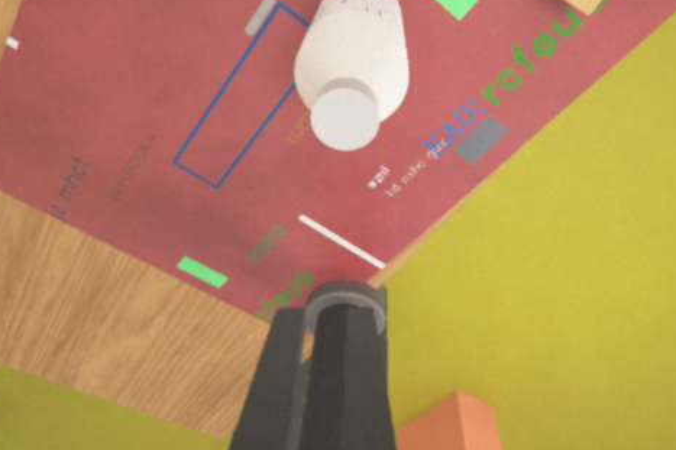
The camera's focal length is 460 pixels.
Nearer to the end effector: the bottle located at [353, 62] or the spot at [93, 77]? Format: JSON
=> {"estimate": "bottle located at [353, 62]"}
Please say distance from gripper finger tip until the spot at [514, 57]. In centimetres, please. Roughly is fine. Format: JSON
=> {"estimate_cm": 30}
